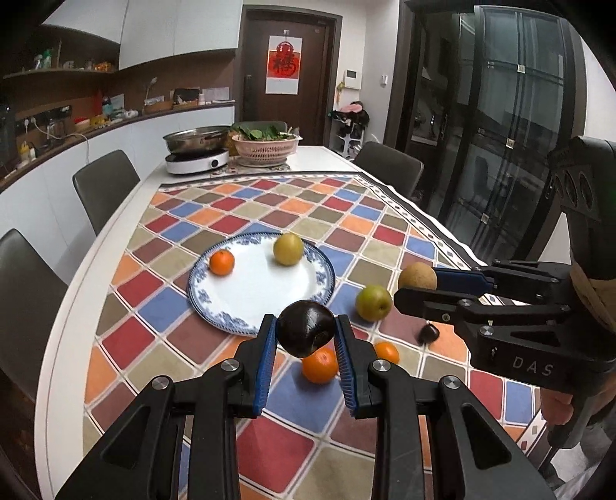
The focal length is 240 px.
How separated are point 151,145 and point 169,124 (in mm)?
228

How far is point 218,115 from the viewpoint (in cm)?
154.8

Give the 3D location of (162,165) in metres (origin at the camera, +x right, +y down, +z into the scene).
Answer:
(-0.639, -0.431, 0.854)

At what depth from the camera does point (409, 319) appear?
0.31 metres

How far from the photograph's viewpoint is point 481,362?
2.85 inches

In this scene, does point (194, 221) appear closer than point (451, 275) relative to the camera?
No

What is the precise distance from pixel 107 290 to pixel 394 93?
84.87 inches

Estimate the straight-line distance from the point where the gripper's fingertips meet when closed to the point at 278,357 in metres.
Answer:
0.15

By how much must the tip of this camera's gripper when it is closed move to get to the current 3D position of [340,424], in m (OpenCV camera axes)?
(0.035, 0.129, 0.066)

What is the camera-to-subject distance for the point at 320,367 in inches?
8.60

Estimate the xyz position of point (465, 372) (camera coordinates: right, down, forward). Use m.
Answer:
(0.213, 0.148, 0.237)

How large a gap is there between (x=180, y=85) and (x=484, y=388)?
8.159ft

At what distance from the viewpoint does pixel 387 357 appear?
0.23 meters

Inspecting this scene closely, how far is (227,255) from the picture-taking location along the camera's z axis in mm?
344

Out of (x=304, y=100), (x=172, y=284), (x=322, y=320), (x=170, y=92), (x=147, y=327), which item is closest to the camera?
(x=322, y=320)

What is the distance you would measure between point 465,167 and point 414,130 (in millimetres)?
1034

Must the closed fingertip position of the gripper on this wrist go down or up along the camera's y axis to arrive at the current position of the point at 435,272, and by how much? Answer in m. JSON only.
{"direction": "up", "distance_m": 0.027}

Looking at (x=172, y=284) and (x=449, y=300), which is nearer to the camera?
(x=449, y=300)

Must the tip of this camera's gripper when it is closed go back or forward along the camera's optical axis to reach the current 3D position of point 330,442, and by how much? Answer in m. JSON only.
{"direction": "forward", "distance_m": 0.050}

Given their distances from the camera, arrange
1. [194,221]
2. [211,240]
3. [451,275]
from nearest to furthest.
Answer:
[451,275] → [211,240] → [194,221]

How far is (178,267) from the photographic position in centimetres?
35.9

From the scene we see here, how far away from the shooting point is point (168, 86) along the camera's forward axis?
1.39 m

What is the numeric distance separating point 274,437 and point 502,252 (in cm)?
151.8

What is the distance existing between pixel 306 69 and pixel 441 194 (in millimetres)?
1802

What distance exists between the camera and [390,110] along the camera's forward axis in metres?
1.60

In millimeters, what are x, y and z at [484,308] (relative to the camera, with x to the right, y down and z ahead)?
(91, 24, 93)

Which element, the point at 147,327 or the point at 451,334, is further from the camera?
the point at 451,334
